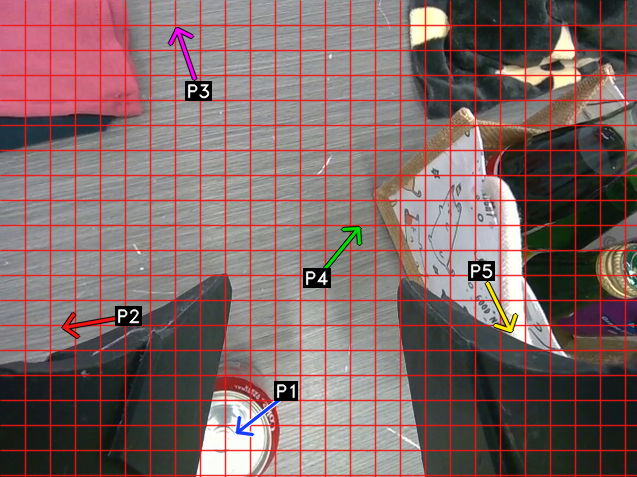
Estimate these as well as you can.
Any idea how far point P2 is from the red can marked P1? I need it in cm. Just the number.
19.3
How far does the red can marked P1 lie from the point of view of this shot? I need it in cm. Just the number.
21.4
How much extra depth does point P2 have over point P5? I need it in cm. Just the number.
15.9
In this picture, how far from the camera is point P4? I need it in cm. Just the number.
37.2
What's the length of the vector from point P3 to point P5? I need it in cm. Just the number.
40.0
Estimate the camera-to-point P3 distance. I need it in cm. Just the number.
38.3
